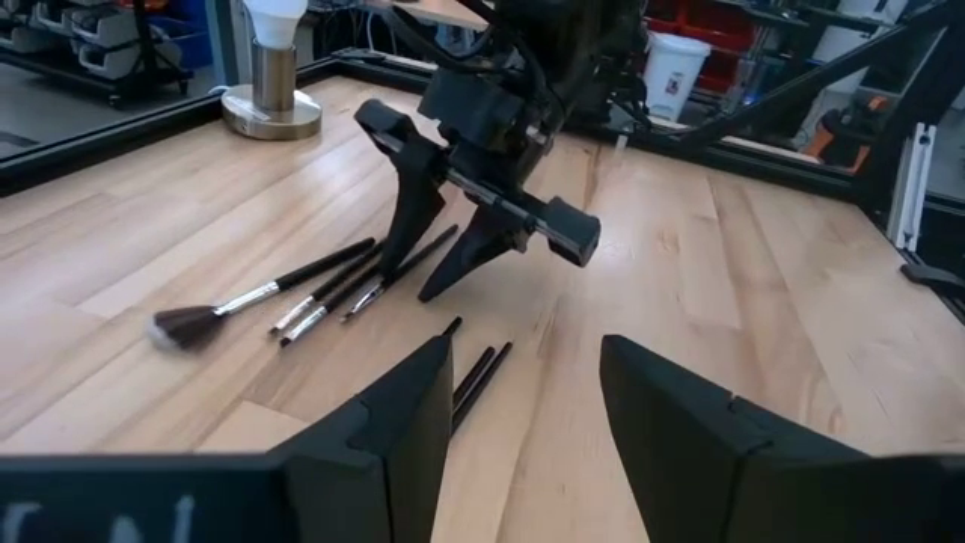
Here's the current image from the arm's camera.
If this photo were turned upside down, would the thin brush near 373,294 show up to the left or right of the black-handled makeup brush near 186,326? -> left
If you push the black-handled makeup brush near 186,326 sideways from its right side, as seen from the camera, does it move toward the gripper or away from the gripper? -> away from the gripper
